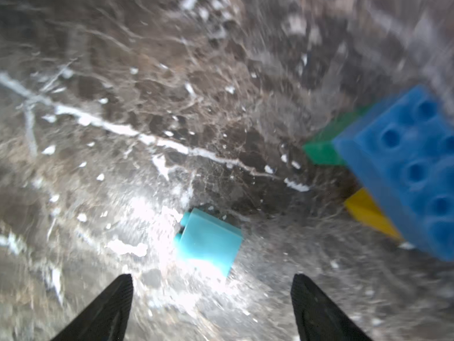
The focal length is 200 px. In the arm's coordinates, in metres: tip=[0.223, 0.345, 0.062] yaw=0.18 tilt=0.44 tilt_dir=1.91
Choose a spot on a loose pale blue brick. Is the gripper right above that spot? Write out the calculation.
Loose pale blue brick: pixel (207, 241)
Where the gripper would land: (215, 250)
Error right in the picture ≈ -0.006 m
Error up in the picture ≈ 0.006 m
Picture right, in the arm's axes = (cos(yaw), sin(yaw)) = (cos(0.18), sin(0.18)) = (0.984, 0.179)
Picture up, in the arm's axes = (-sin(yaw), cos(yaw)) = (-0.179, 0.984)
Move = error right × picture right + error up × picture up = -0.006 × (0.984, 0.179) + 0.006 × (-0.179, 0.984) = (-0.007, 0.005) m
New position = tip + move = (0.223, 0.345) + (-0.007, 0.005) = (0.216, 0.350) m
Length of the move = √((-0.007)² + 0.005²) = 0.009 m
Lined up (within 0.02 m)? 0.009 < 0.02, so yes
